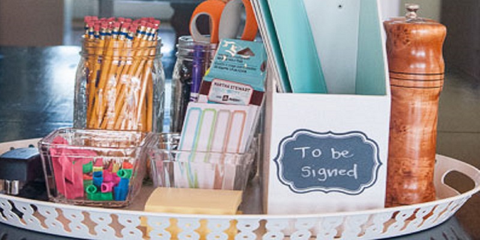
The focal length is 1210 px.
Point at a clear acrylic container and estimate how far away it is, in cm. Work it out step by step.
Position in the image: (93, 165)
Edges: (43, 164), (144, 168)
Apparent size = √((144 − 43)² + (168 − 164)²) = 101 px
Real size ≈ 9.6 cm
Distance from the camera = focal length × real size / apparent size = 1210 × 9.6 / 101 = 115.0 cm
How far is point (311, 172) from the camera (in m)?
1.094
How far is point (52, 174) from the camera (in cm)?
115.3
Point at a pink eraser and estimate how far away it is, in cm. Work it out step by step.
Position in the image: (58, 174)
Edges: (55, 156), (63, 194)
Apparent size = √((63 − 55)² + (194 − 156)²) = 39 px
Real size ≈ 3.7 cm
Distance from the camera = focal length × real size / apparent size = 1210 × 3.7 / 39 = 114.8 cm
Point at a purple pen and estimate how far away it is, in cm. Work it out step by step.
Position in the image: (197, 70)
Edges: (193, 101), (201, 44)
Apparent size = √((201 − 193)² + (101 − 44)²) = 58 px
Real size ≈ 6.0 cm
Distance from the camera = focal length × real size / apparent size = 1210 × 6.0 / 58 = 125.2 cm
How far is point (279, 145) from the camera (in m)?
1.090
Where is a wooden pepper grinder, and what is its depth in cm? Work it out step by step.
Position in the image: (414, 105)
Edges: (410, 204), (416, 4)
Apparent size = √((416 − 410)² + (204 − 4)²) = 200 px
Real size ≈ 19.0 cm
Distance from the camera = focal length × real size / apparent size = 1210 × 19.0 / 200 = 115.0 cm
